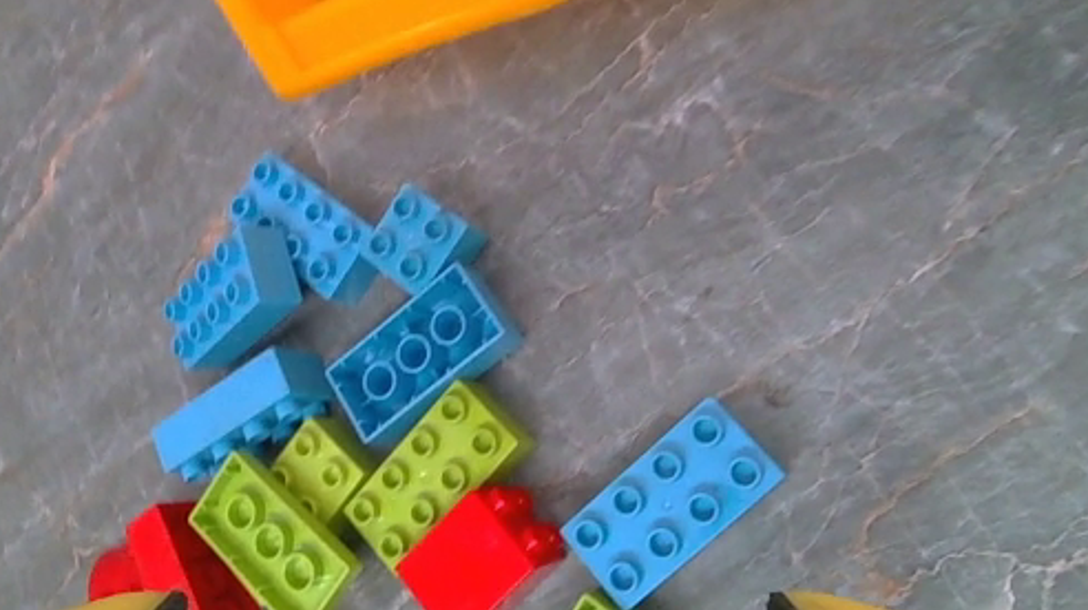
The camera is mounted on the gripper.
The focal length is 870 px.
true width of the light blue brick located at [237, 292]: 3.6 cm.
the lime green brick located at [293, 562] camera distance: 29.9 cm.
